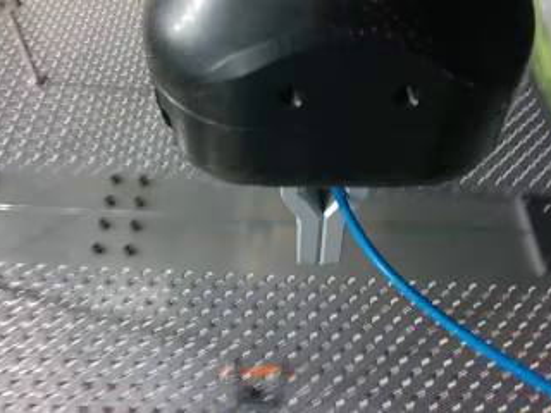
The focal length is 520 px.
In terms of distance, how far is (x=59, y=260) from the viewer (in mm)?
508

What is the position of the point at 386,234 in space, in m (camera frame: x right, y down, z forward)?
(0.117, 0.030, 0.549)

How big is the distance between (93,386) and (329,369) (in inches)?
7.90

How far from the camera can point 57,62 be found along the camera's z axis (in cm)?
68.1

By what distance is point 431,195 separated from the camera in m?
0.585

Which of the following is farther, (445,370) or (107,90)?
(107,90)

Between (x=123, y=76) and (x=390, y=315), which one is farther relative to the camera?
(x=123, y=76)

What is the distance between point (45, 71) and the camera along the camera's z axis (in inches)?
26.39

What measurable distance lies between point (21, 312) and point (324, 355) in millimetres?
276

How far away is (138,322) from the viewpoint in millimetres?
474

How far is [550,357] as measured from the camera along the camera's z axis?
0.474 m

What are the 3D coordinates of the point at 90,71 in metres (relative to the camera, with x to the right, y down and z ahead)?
(-0.236, -0.172, 0.675)

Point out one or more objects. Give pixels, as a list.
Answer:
- blue cable (431, 310)

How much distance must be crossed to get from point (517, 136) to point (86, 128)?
518mm

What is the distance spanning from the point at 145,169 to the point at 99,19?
0.290 m

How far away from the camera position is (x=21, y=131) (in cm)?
60.6

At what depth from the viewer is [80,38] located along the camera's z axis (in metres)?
0.712

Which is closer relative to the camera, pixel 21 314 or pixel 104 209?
pixel 21 314
